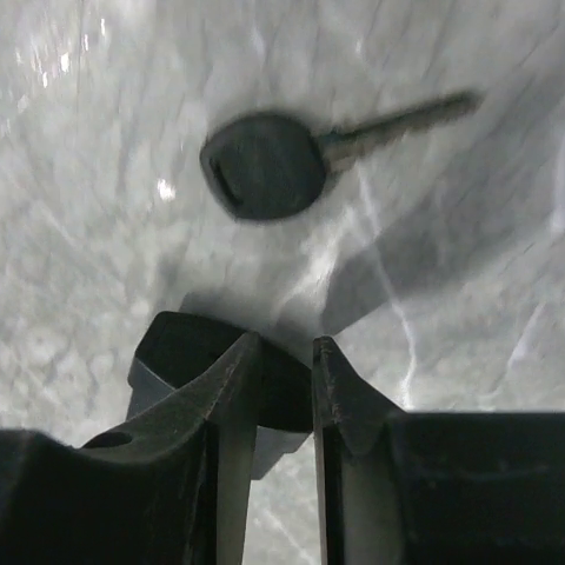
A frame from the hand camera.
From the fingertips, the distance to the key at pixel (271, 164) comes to 2.2 inches.
